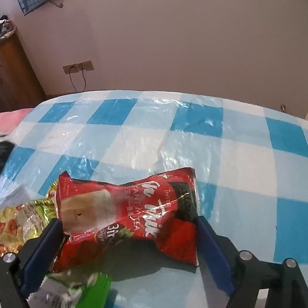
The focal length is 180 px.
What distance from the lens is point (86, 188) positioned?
113 mm

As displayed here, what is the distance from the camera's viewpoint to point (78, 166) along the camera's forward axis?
175 mm

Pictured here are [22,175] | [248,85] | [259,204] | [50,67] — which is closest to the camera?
[259,204]

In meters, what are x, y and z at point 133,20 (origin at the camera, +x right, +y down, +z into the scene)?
(-0.097, -0.886, 0.938)

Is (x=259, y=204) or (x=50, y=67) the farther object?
(x=50, y=67)

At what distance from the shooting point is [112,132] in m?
0.20

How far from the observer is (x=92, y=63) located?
4.267ft

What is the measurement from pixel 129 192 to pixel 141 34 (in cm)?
122.6

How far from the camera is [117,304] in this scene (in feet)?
0.28

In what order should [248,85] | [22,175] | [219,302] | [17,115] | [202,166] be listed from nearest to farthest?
[219,302]
[202,166]
[22,175]
[17,115]
[248,85]

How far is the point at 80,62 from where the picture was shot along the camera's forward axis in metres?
1.31

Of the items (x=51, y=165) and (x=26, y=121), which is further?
(x=26, y=121)

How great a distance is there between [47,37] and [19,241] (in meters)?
1.76

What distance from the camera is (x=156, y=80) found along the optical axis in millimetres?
1268

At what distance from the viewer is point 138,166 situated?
16.5cm

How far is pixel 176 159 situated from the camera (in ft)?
0.54

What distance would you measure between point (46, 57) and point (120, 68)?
0.81m

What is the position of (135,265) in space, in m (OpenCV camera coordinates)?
(-0.011, 0.076, 0.106)

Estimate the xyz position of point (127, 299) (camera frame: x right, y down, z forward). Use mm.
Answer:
(-14, 96, 89)

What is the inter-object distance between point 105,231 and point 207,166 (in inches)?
4.07

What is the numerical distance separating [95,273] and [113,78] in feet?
4.84

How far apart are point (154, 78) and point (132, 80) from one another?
182mm

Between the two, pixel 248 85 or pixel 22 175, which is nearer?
pixel 22 175
